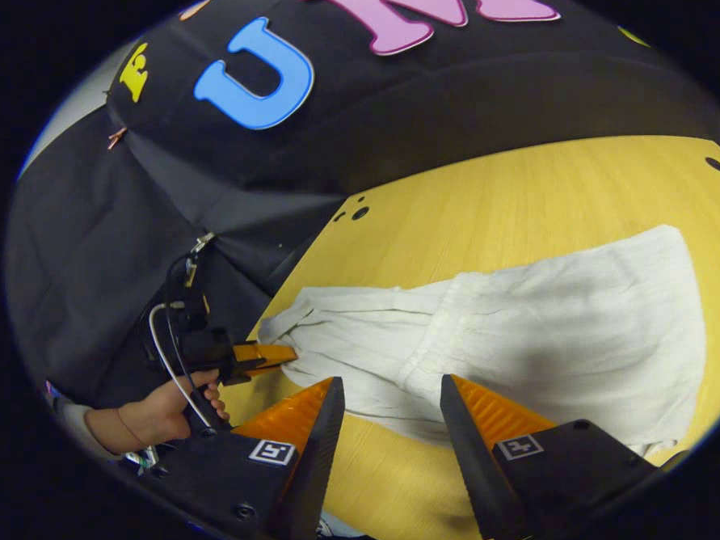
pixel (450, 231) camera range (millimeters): 439
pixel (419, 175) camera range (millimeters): 635
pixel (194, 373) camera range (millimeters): 280
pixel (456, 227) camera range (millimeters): 436
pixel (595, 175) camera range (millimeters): 281
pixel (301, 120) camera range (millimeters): 519
